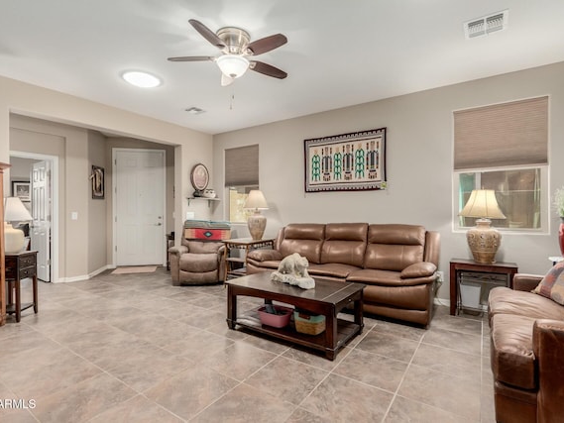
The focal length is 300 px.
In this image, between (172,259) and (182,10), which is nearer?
(182,10)

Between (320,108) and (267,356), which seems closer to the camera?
(267,356)

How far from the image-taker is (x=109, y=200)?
20.1 ft

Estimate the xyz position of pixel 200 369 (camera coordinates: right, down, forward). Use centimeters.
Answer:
(-60, 116, 223)

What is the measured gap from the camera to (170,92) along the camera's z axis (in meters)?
3.88

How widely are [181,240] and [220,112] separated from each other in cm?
228

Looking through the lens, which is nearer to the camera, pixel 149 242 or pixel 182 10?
pixel 182 10

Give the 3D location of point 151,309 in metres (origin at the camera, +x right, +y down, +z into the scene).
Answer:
(-1.55, 1.16, 3.60)

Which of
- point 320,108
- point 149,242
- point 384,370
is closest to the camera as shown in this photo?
point 384,370

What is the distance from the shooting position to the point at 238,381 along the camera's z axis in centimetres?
206

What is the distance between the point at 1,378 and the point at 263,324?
75.5 inches

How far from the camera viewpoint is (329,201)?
182 inches

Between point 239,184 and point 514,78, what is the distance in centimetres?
419

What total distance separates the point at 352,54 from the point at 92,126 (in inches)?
141

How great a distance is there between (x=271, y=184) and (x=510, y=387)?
164 inches

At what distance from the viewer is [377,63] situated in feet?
10.3

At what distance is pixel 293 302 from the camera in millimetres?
2519

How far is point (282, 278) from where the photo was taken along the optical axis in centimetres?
288

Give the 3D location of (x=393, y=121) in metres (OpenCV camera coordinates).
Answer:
(1.48, -1.21, 4.07)

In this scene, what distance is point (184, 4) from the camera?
2.22 meters

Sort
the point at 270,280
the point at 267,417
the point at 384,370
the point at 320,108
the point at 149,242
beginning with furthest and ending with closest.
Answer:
the point at 149,242, the point at 320,108, the point at 270,280, the point at 384,370, the point at 267,417

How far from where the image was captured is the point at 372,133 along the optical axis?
4209mm

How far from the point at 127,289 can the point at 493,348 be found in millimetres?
4478
